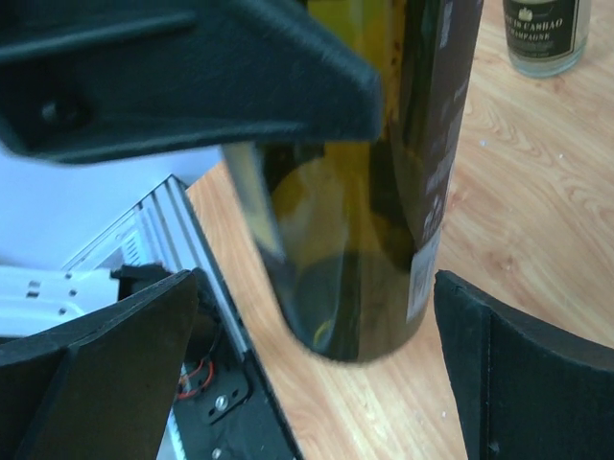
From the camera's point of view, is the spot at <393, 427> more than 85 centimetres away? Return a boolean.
false
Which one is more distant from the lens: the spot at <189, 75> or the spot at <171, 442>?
spot at <171, 442>
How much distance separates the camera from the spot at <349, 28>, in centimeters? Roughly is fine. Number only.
8
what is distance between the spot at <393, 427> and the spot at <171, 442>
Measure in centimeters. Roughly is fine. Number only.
27
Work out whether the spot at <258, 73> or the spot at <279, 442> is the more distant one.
spot at <279, 442>
